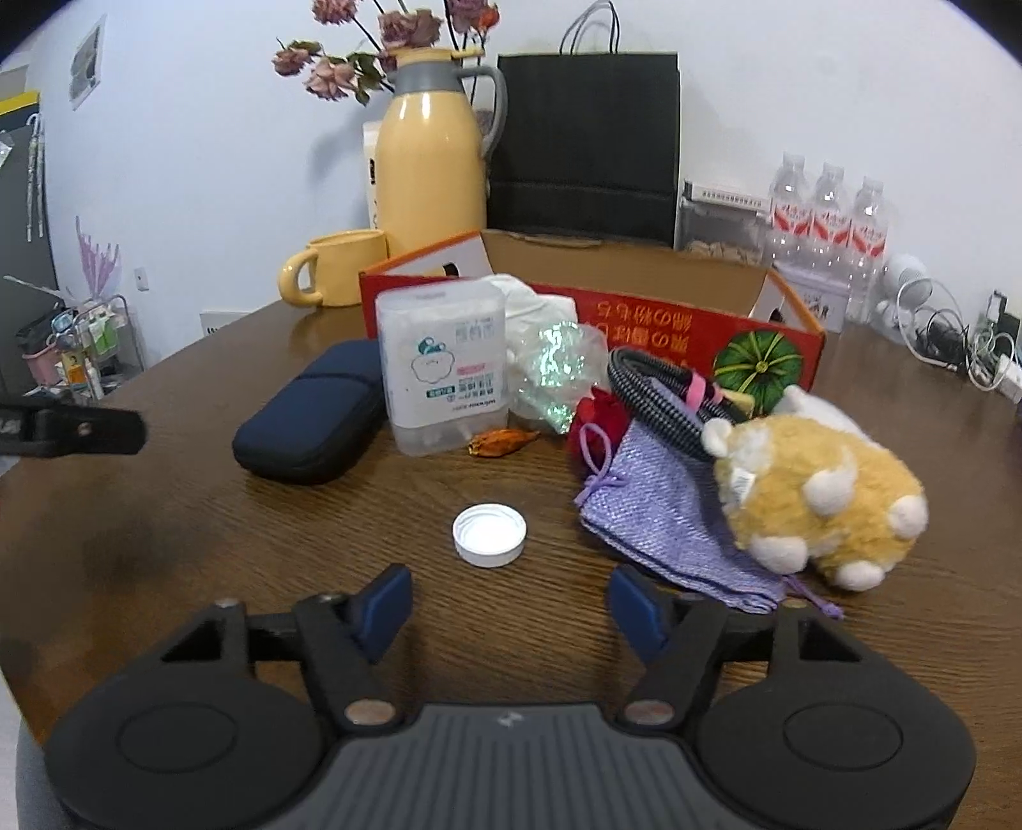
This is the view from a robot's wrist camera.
Would someone who claims the box at (732, 321) lies left of the image centre be mistaken?
[a] no
[b] yes
b
A hand reaching in from which edge of the photo is less likely to knock the box at (732, 321), right or left?
[a] right
[b] left
b
